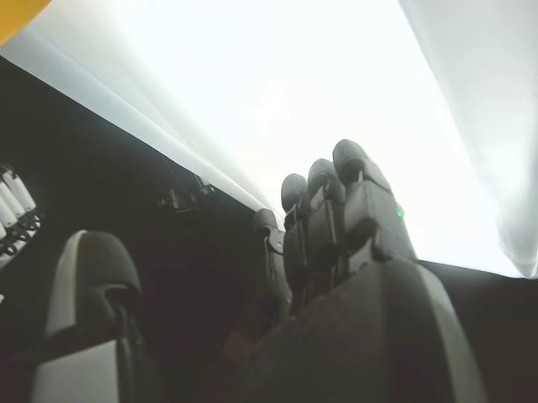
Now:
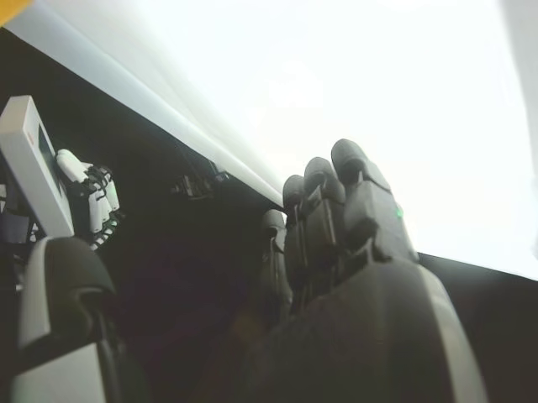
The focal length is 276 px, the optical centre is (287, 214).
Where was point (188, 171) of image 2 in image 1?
[174, 185]
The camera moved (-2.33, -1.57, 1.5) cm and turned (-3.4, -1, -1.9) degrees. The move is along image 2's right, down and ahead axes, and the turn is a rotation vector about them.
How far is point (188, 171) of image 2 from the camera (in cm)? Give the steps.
In image 1: (174, 185)
Lens distortion: small
With the camera's turn undone = (174, 185) rotated by (3.4, 1, 1.9) degrees = (180, 165)
Disparity in x = 180 - 188 = -8 px, too small to triangulate
Depth by eye ≈ 56.4 cm
